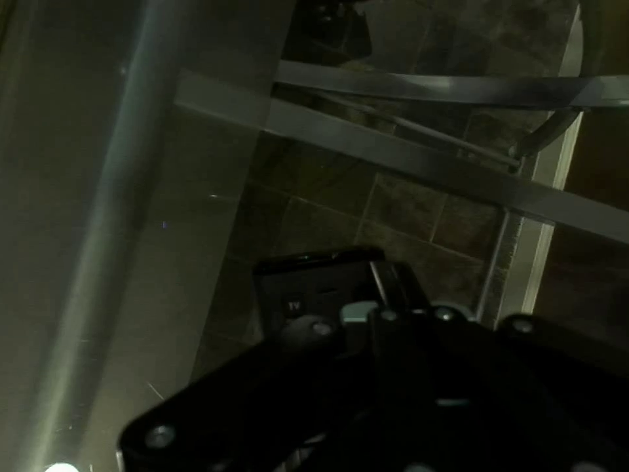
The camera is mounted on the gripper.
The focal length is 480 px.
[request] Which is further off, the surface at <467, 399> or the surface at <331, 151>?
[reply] The surface at <331, 151>.
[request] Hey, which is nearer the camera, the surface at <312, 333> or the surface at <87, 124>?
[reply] The surface at <312, 333>.
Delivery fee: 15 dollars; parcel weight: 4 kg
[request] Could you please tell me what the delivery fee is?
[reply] The delivery fee is 15 dollars.
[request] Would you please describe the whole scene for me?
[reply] This is a dim view looking down past black gripper parts with visible screws. A smooth grey surface fills the left side, and metal bars cross above a dark tiled floor. Near the lower middle there is a black object with the letters TV on it.
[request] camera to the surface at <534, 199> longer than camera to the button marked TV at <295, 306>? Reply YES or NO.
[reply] YES.
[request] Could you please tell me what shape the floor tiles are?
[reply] Four-sided, roughly rectangular
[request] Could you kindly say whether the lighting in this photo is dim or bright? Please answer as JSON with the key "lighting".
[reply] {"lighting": "dim"}
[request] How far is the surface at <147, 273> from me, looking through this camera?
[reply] 204 millimeters.
